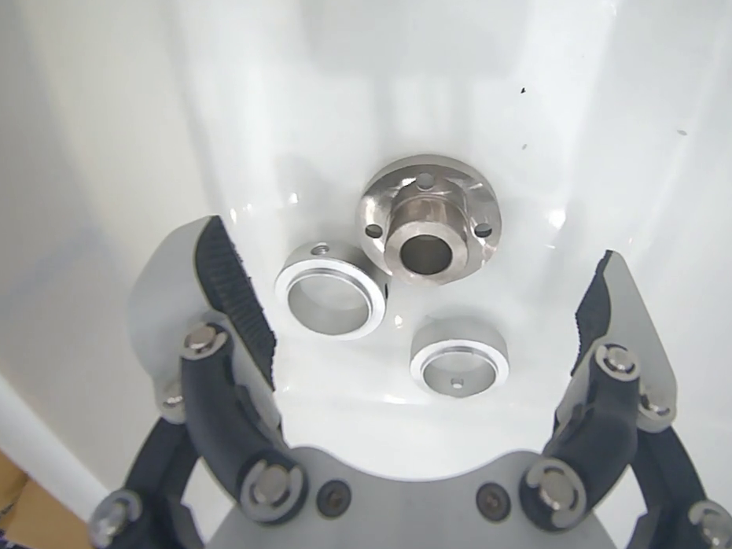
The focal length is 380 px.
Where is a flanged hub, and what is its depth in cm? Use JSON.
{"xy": [429, 227], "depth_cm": 12.5}
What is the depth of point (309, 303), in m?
0.178
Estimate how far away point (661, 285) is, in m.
0.164
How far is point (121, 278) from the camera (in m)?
0.181
